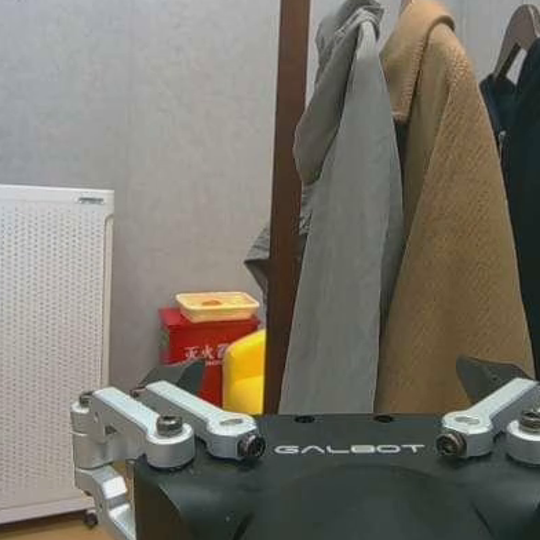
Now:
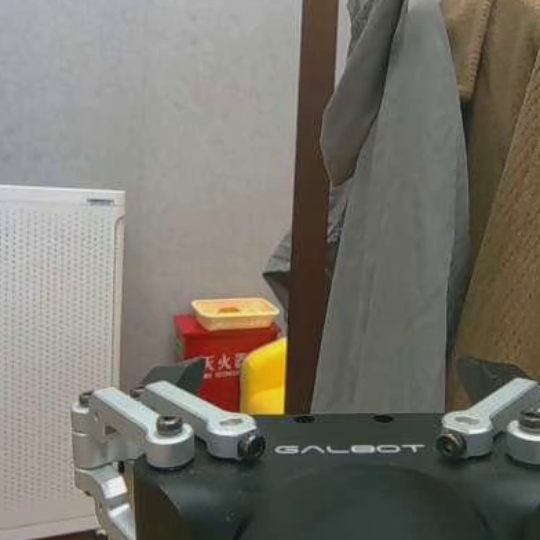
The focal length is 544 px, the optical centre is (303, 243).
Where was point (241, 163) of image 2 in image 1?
[222, 164]
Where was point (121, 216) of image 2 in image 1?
[110, 214]
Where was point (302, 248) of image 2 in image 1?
[279, 240]
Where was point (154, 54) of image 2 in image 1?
[140, 60]
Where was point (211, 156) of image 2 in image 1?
[193, 157]
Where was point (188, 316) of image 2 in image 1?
[172, 309]
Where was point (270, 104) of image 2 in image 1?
[250, 108]
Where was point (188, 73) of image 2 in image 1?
[171, 79]
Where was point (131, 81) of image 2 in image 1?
[117, 86]
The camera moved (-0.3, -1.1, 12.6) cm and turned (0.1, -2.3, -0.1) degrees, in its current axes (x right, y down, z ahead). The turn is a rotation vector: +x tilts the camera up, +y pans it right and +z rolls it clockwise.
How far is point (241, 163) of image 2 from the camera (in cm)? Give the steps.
Same point in image 1: (222, 164)
Lens distortion: small
Corrected for the turn = (222, 164) rotated by (-0.1, 2.3, 0.1) degrees = (244, 165)
Shift in x = 244 - 241 = 3 px, too small to triangulate
Depth by eye ≈ 205.9 cm
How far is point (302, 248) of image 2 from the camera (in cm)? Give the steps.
Same point in image 1: (279, 240)
Lens distortion: small
Corrected for the turn = (279, 240) rotated by (-0.1, 2.3, 0.1) degrees = (301, 241)
Shift in y = 241 - 248 = -7 px, too small to triangulate
Depth by eye ≈ 46.3 cm
